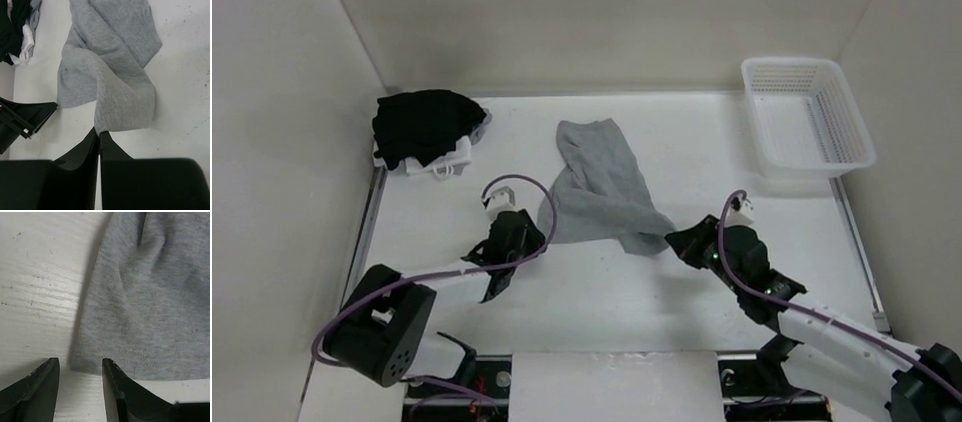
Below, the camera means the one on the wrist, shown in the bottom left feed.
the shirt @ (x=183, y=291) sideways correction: right: 3.3 in
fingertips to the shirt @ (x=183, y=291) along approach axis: 2.8 in
